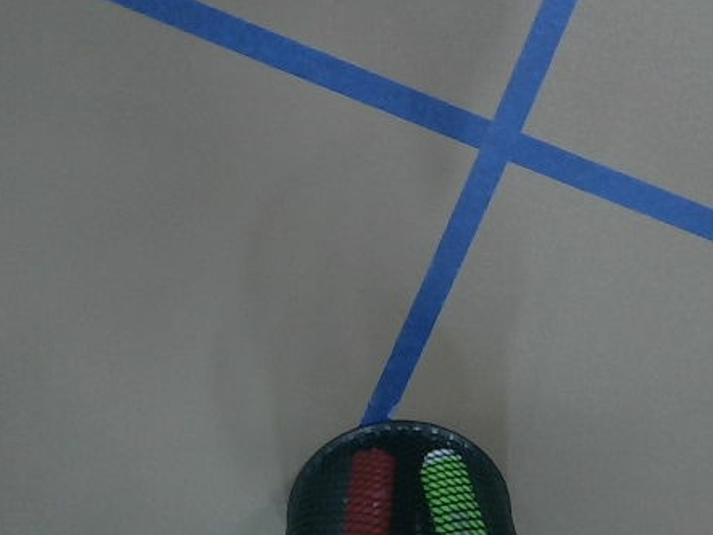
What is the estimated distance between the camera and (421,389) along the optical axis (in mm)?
265

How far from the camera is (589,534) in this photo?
0.28m

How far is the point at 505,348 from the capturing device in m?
0.26

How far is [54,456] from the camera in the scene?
27.6 centimetres

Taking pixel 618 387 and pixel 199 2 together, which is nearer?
pixel 199 2

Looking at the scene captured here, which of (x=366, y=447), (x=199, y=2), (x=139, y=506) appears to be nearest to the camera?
(x=199, y=2)

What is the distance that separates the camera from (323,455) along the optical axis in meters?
0.27

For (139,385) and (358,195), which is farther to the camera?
(139,385)

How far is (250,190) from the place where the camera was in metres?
0.24

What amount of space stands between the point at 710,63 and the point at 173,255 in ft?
0.60

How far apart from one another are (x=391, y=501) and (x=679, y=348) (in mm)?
113

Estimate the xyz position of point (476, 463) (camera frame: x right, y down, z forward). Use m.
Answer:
(0.042, 0.068, 0.262)

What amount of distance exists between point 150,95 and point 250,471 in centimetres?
13.7

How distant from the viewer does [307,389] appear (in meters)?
0.27

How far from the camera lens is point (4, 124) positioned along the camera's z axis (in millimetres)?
240

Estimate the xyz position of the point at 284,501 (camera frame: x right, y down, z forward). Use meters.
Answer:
(-0.026, 0.086, 0.280)

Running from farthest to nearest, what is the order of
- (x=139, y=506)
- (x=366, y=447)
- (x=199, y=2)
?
(x=139, y=506) > (x=366, y=447) > (x=199, y=2)

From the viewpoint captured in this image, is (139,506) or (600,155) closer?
(600,155)

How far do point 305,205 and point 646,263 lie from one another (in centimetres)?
11.6

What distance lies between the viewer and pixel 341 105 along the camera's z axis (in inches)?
9.23

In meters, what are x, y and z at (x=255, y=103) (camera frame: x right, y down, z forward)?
(-0.032, -0.052, 0.235)

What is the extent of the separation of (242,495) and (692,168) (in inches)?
7.68
